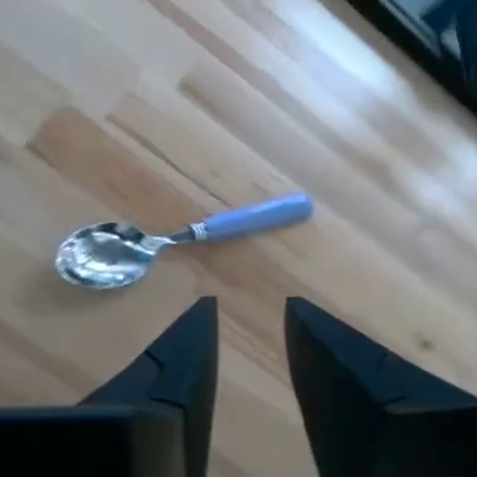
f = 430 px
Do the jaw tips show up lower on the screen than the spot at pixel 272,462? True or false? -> False.
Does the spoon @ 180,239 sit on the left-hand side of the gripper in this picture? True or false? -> true
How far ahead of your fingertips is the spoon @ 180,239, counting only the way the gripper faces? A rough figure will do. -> It's 14 centimetres.
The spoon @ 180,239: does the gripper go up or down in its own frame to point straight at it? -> Go down.
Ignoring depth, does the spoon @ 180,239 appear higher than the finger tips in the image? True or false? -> True.
